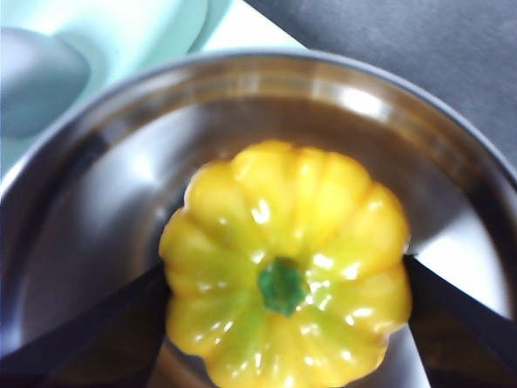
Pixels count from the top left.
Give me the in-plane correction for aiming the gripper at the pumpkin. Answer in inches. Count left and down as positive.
(+0.0, -0.7)
